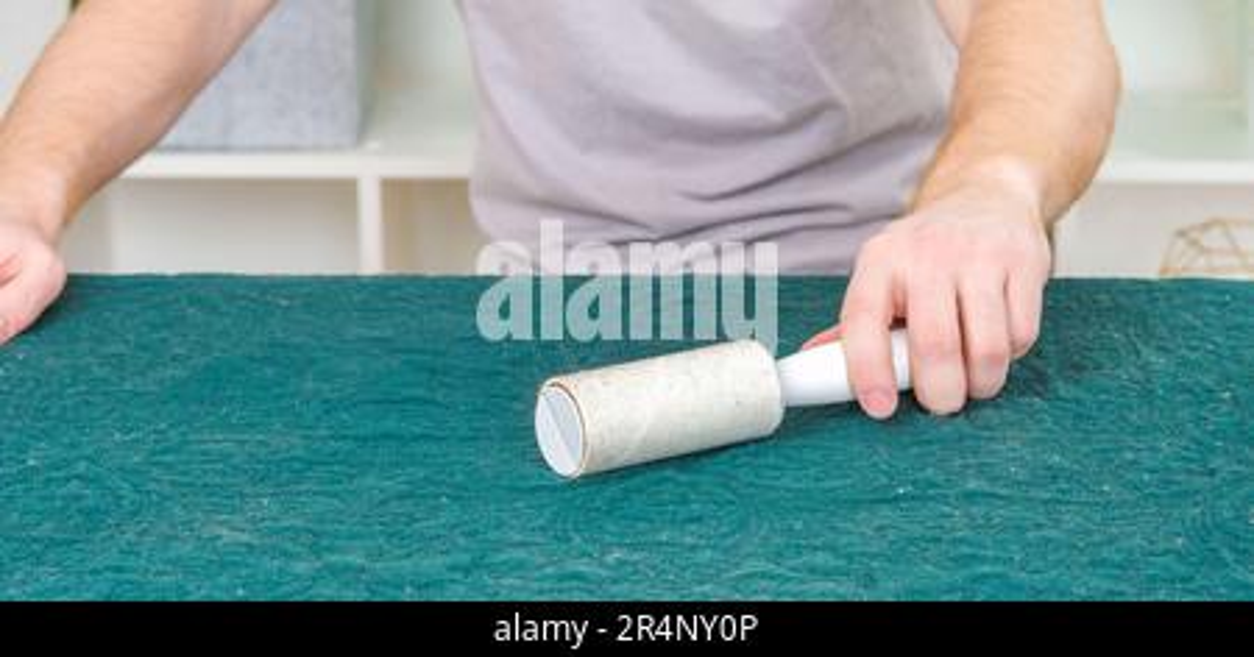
Q: How far back from the lens is the lint roller? Answer in a sentence.
A: The lint roller lies at roughly 1.43 meters from the camera.
Q: how wide would u say the white roller handle is
Answer in a sentence.
A: The real-world width of the white roller handle is close to 0.03 meters.
Q: 0.08 meters wide hole, the lint roller pass or not
(Y/N)
A: Y
Q: Looking at this photo, what's the depth of the white roller handle? Answer in a sentence.
A: The depth of the white roller handle is 1.49 meters.
